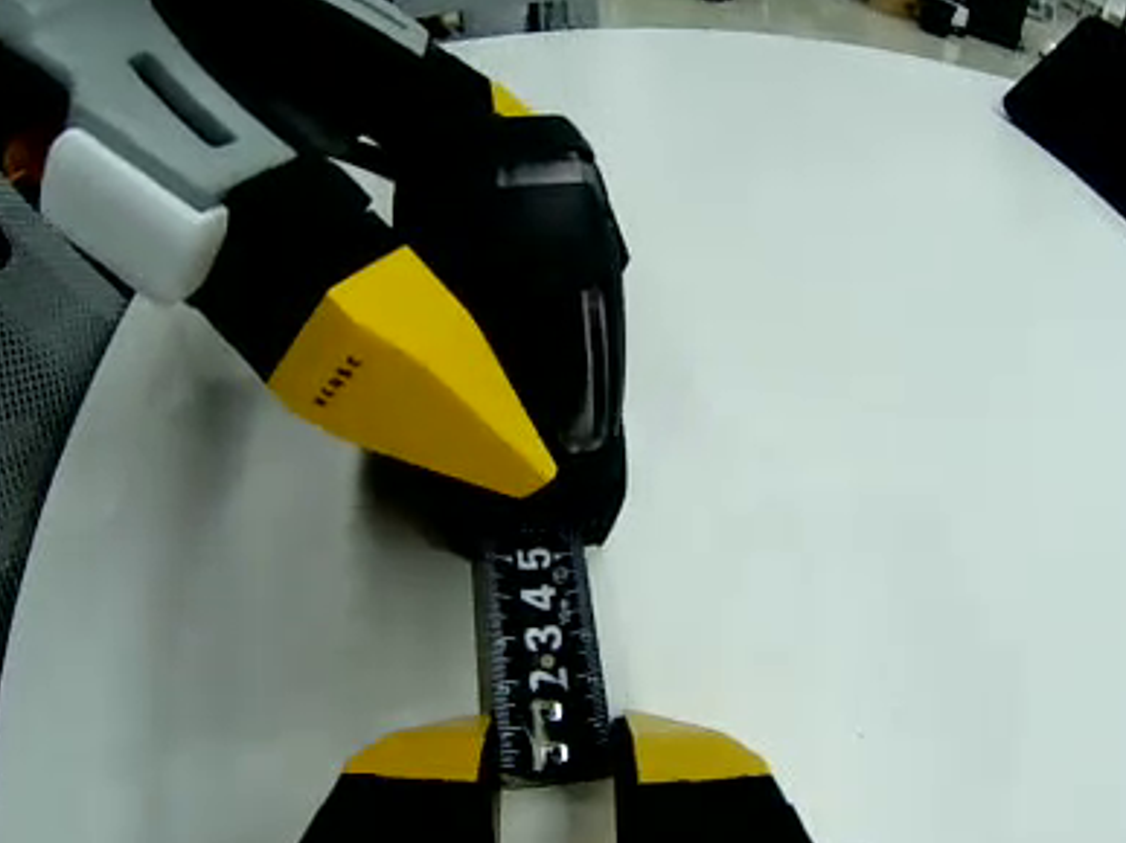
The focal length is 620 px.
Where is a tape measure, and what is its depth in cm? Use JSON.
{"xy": [536, 638], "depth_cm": 12.0}
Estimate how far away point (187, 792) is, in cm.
11.3
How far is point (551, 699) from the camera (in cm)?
11.3
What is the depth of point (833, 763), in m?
0.113
